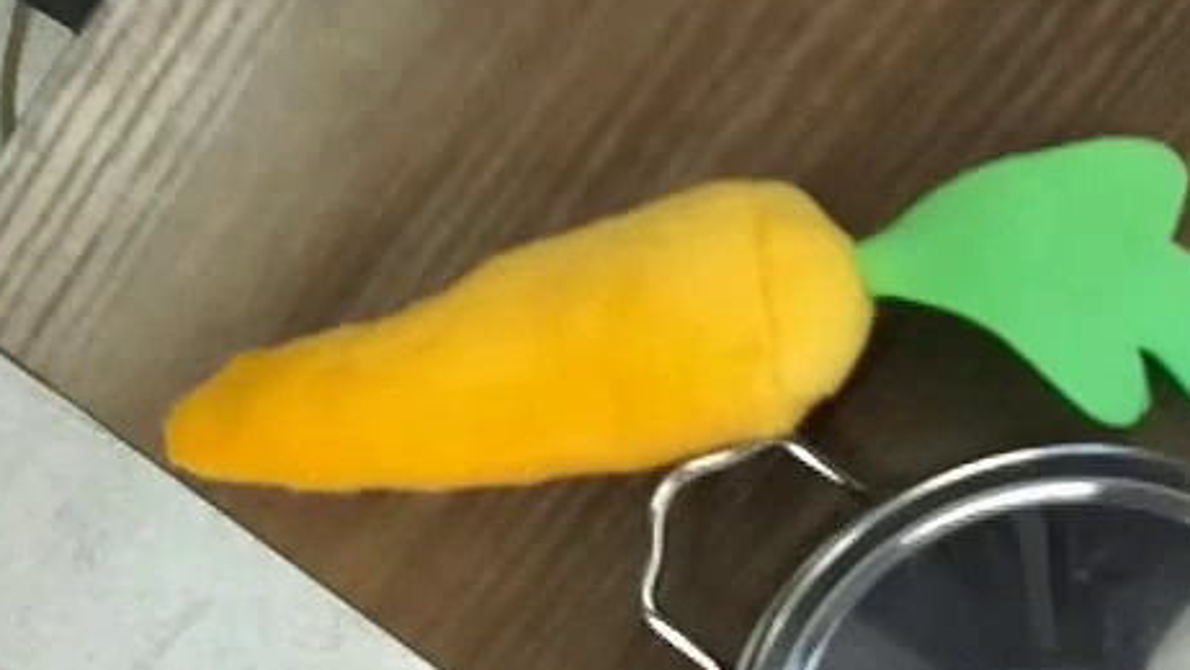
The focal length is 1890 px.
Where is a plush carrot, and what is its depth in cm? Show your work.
Pixel: (640, 346)
Edge pixels: (172, 460), (861, 277)
Size in pixels = sqrt((861 - 172)^2 + (460 - 277)^2) = 713 px
Real size: about 11.1 cm
Depth = focal length * real size / size in pixels = 1890 * 11.1 / 713 = 29.4 cm
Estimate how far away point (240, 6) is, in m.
0.297
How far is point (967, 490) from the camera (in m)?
0.281
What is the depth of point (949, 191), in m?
0.285
